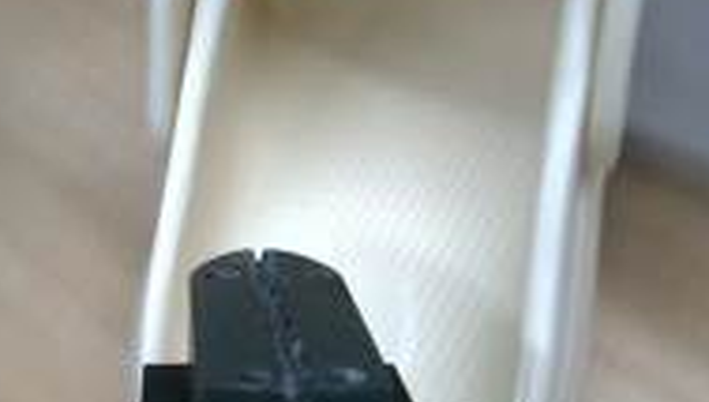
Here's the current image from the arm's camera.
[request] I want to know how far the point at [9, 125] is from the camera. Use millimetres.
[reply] 256 mm.
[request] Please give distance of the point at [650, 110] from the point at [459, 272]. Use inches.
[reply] 2.9 in.
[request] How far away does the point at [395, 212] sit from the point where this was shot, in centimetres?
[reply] 18.8 cm.
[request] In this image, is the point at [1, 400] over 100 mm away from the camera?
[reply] Yes.
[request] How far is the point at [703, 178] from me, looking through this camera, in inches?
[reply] 8.5 in.
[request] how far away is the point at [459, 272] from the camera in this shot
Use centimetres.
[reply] 18.1 cm.
